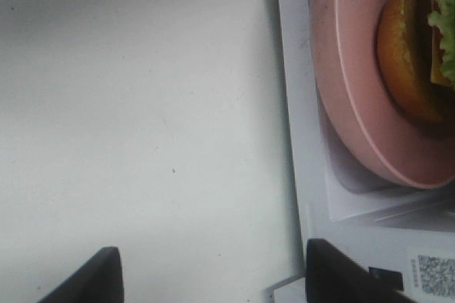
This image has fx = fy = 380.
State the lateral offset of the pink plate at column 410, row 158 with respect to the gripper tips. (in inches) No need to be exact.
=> 6 inches to the right
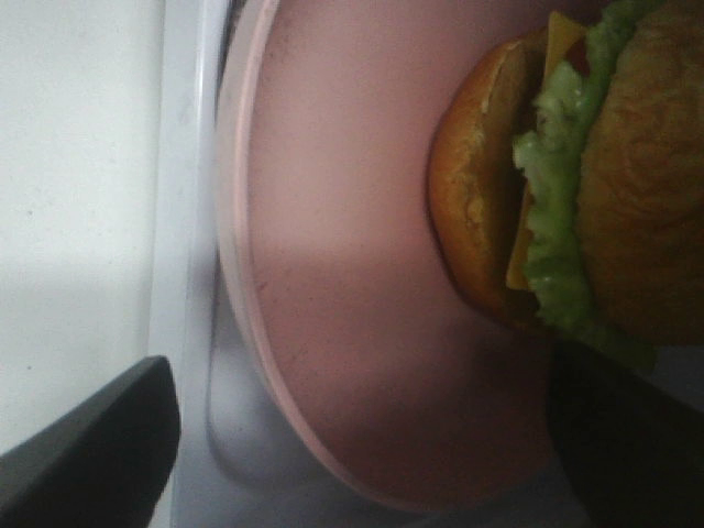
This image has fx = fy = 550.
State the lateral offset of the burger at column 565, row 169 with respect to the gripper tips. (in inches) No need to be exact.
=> 2 inches to the right
